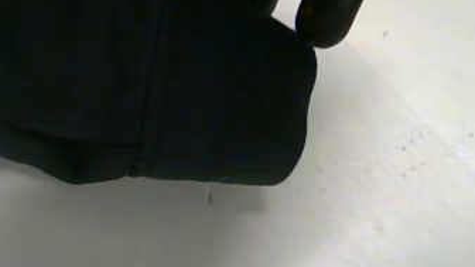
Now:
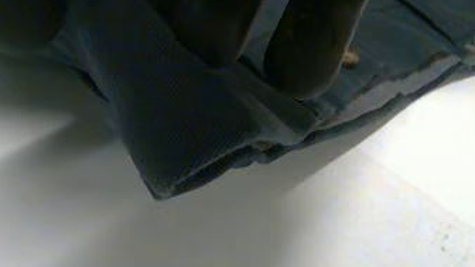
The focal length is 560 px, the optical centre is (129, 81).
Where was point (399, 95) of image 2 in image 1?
hidden
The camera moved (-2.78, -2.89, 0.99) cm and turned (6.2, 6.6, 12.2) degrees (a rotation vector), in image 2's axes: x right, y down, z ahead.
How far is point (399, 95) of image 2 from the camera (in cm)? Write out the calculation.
In image 1: hidden, so can't triangulate
Depth by eye ≈ 24.3 cm
